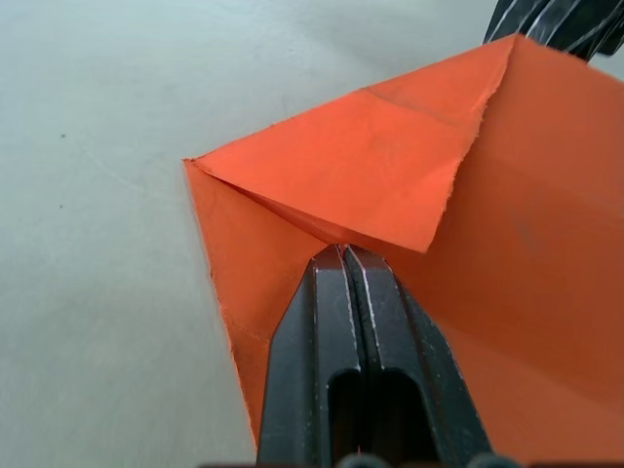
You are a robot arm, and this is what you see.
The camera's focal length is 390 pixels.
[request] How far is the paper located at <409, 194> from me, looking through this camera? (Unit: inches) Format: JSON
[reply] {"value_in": 3.9}
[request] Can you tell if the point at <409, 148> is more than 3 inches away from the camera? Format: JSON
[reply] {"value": true}
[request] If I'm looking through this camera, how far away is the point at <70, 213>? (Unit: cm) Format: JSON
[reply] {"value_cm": 10.4}
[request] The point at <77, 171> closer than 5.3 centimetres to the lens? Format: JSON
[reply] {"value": false}
